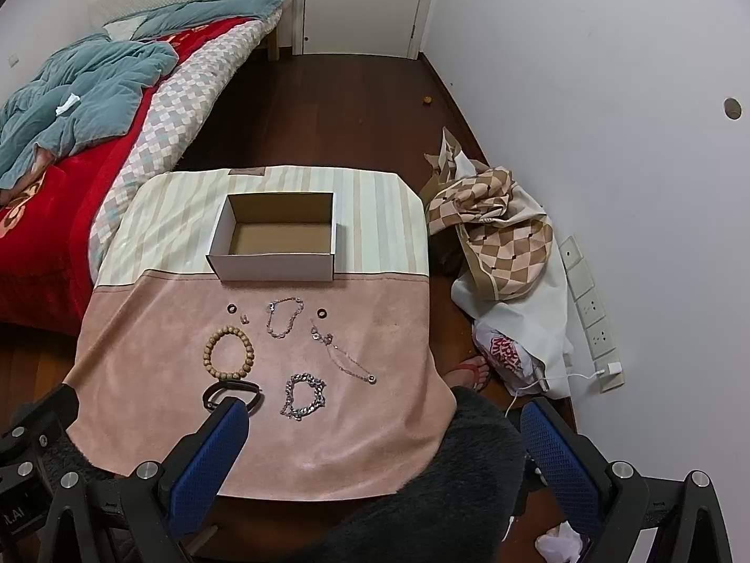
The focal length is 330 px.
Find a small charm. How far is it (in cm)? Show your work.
Position in the image: (318, 385)
Edges: (285, 393), (325, 401)
Size in pixels = √((325 - 285)² + (401 - 393)²) = 41 px
Actual size ≈ 5.2 cm
Depth = focal length · actual size / size in pixels = 330 · 5.2 / 41 = 41.9 cm
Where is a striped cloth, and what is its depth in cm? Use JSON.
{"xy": [169, 223], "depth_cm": 47.2}
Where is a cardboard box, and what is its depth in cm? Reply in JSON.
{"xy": [268, 234], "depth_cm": 49.5}
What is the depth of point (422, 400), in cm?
42.6
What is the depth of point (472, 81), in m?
1.279
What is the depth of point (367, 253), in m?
0.507
